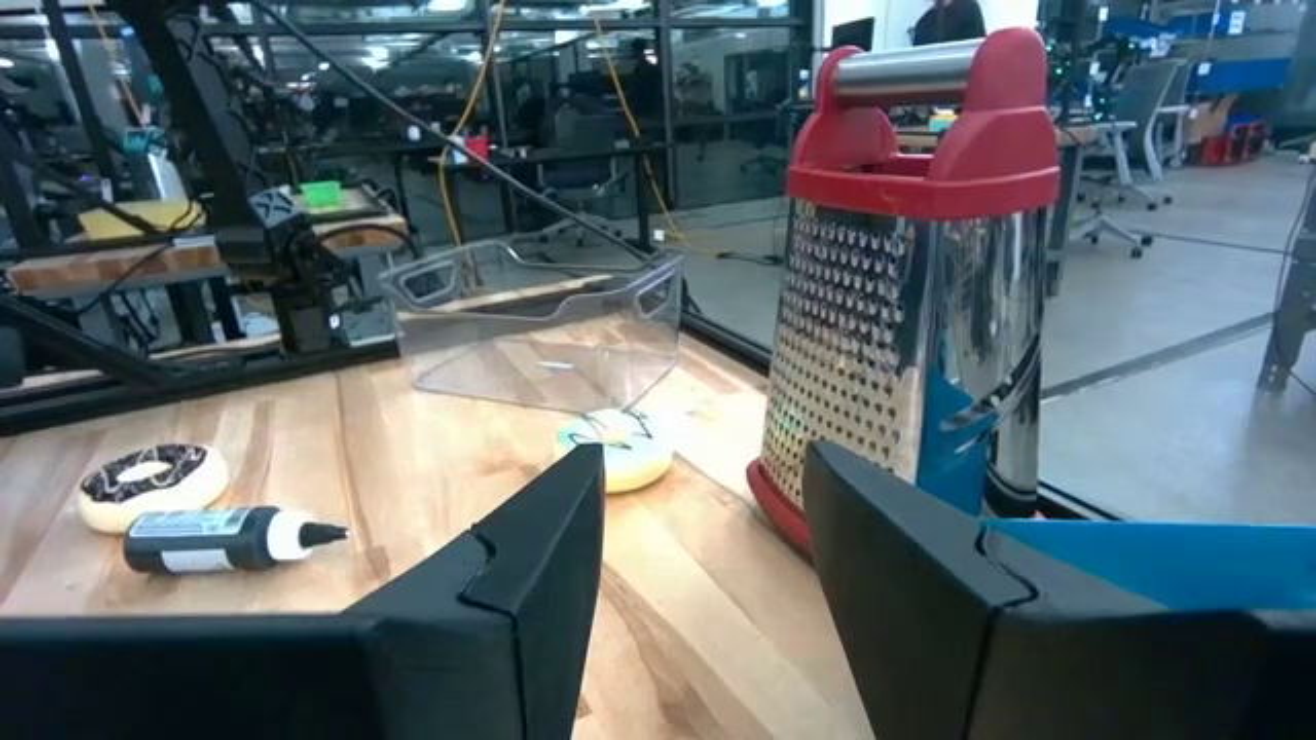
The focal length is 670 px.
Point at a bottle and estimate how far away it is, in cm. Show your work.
Pixel: (249, 537)
Edge pixels: (123, 544), (345, 533)
Size in the image = sqrt((345 - 123)^2 + (544 - 533)^2) = 222 px
True size ≈ 12.1 cm
Depth = focal length * true size / size in the image = 670 * 12.1 / 222 = 36.5 cm
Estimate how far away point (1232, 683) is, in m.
0.037
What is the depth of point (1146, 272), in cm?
371.5
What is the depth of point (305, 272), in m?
0.647
